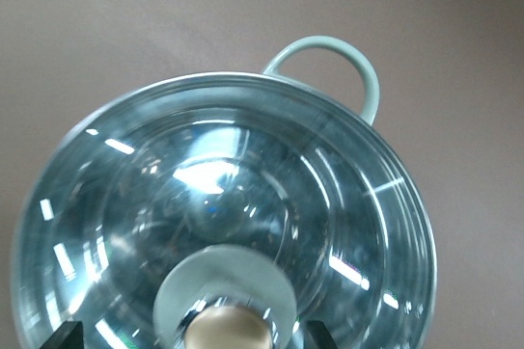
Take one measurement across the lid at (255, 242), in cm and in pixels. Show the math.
True size ≈ 24.7 cm
Endpoints: (14, 242), (432, 242)
Apparent size = 432 − 14 = 418 px
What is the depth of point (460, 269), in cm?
37.2
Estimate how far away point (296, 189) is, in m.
0.281
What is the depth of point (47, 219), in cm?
22.4
